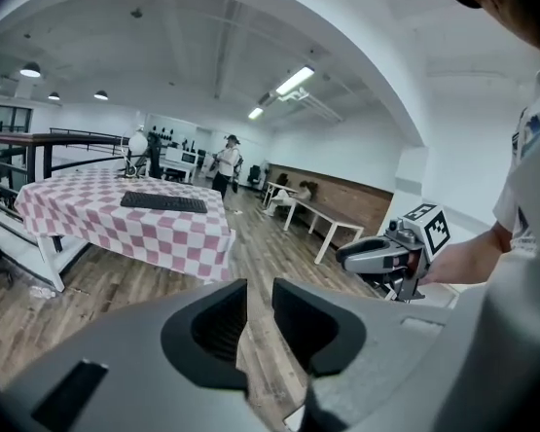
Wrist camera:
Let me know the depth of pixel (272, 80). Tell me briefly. The distance between the lens and pixel (272, 80) is 3.02 m.
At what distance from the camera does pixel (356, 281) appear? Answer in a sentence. Seen from the camera, pixel (356, 281) lies at a depth of 2.08 m.
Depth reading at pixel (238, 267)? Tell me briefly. Pixel (238, 267) appears at a camera distance of 1.69 m.
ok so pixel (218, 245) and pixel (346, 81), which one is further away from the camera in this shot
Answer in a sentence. Between pixel (346, 81) and pixel (218, 245), the one that lies farther from the camera is pixel (346, 81).
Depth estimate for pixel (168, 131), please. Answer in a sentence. Relative to the camera, pixel (168, 131) sits at a depth of 5.56 m.
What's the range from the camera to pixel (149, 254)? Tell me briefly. By my estimate, pixel (149, 254) is 0.63 m from the camera.
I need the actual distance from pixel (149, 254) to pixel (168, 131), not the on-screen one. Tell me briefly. The distance from pixel (149, 254) to pixel (168, 131) is 7.74 m.
